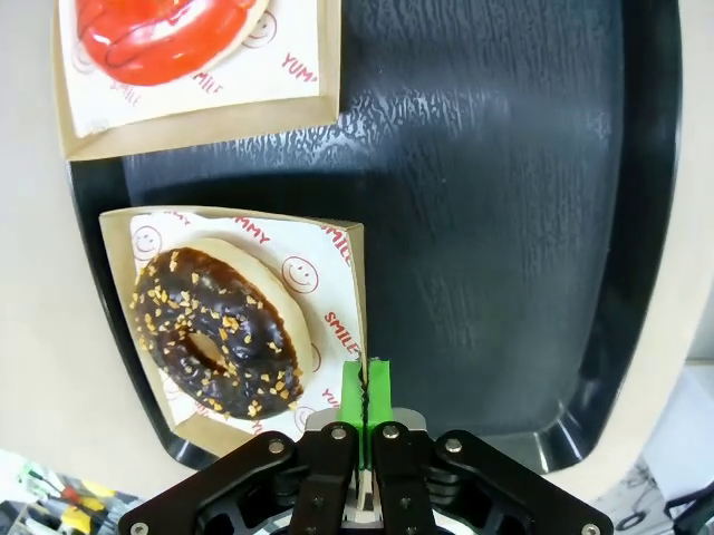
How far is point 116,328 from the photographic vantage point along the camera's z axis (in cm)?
19.3

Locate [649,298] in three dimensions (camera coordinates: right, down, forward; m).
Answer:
(0.145, 0.011, 0.168)

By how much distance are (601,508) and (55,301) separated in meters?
2.525

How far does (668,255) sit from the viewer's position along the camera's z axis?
0.620ft

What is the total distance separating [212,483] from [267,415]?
84 millimetres

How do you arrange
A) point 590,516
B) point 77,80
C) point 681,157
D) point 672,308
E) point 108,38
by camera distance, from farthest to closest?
point 672,308 > point 681,157 > point 77,80 > point 108,38 > point 590,516

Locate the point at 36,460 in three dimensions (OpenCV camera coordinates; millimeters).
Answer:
(-382, 216, 326)

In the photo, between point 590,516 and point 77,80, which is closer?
point 590,516

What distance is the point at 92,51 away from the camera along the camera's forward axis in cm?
11.7

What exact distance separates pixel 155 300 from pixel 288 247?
0.064 metres

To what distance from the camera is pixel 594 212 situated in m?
0.175

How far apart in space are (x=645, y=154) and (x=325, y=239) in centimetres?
15.2

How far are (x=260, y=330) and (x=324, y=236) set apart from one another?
4.1cm

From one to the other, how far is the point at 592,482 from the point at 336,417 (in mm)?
286

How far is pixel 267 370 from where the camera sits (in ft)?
0.493

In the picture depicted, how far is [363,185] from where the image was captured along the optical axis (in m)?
0.176

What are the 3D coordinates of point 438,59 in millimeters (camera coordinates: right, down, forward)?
(32, -91, 151)

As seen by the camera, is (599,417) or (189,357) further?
(599,417)

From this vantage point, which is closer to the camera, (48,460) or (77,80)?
(77,80)

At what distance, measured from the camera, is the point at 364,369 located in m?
0.135

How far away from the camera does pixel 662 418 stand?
4.404 feet

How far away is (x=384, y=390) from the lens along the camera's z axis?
0.401 ft

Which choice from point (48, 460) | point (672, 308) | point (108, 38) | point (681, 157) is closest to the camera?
point (108, 38)
